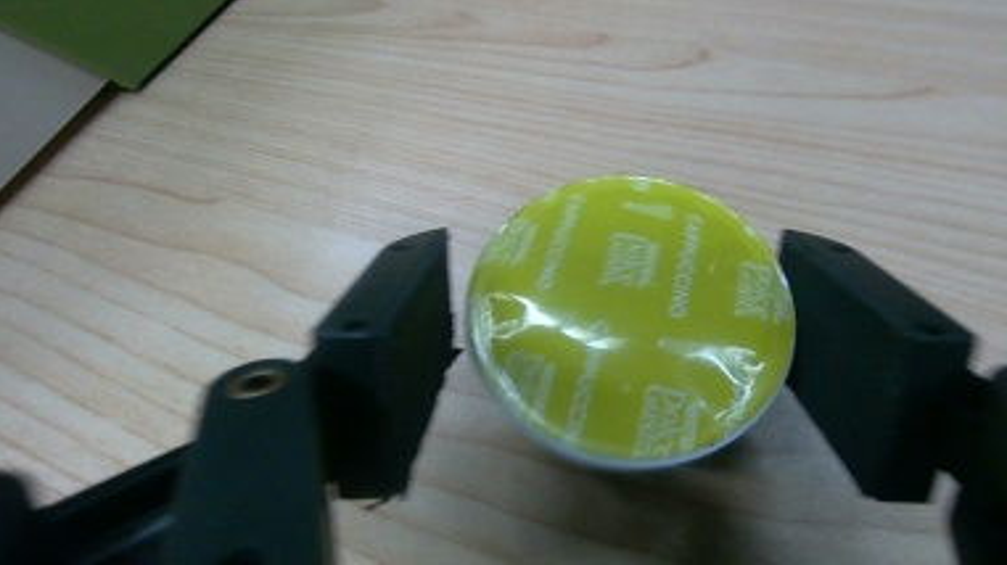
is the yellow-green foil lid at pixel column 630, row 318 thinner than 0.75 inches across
nope

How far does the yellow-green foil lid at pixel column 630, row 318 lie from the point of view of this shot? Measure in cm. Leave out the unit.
7.5

